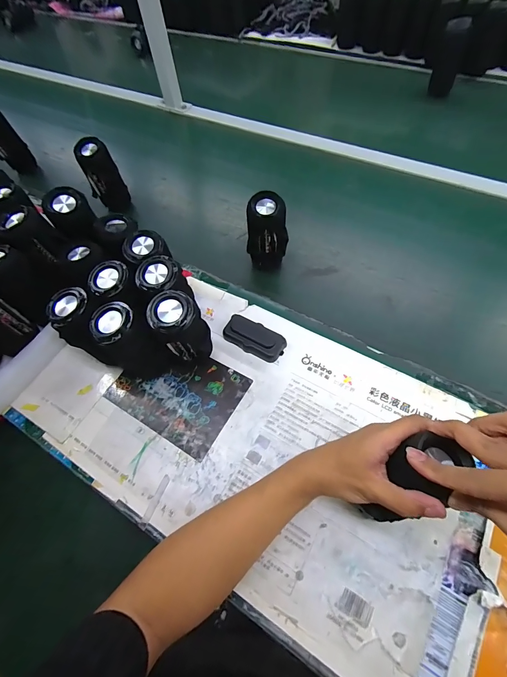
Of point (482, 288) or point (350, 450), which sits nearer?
point (350, 450)

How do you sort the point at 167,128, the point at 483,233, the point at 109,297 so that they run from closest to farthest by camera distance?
1. the point at 109,297
2. the point at 483,233
3. the point at 167,128

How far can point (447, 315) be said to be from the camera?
0.768 m

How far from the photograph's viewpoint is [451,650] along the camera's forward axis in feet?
1.109

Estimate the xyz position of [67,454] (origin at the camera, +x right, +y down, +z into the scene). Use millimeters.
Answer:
(-281, 175, 476)

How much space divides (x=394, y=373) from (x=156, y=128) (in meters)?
1.040

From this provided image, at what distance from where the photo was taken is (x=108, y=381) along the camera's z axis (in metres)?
0.530

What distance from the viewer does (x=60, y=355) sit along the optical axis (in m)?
0.558

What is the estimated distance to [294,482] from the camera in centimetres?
34.4

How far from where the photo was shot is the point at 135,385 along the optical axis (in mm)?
522

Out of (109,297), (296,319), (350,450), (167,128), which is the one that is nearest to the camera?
(350,450)

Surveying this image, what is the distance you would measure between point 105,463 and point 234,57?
151.5 cm

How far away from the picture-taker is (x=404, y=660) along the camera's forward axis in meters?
0.327

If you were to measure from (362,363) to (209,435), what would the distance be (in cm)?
26.6

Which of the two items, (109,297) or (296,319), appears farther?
(296,319)

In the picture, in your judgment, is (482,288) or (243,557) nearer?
(243,557)

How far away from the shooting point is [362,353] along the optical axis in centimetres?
51.7

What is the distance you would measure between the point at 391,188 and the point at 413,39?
2.403 ft

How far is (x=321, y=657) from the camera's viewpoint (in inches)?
13.58

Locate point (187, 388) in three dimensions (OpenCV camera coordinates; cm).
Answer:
(-10.8, 8.2, 51.4)

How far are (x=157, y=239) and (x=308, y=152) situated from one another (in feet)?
1.688

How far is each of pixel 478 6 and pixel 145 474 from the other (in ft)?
4.806

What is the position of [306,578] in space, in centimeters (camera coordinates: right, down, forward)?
(6.5, 29.0, 38.0)
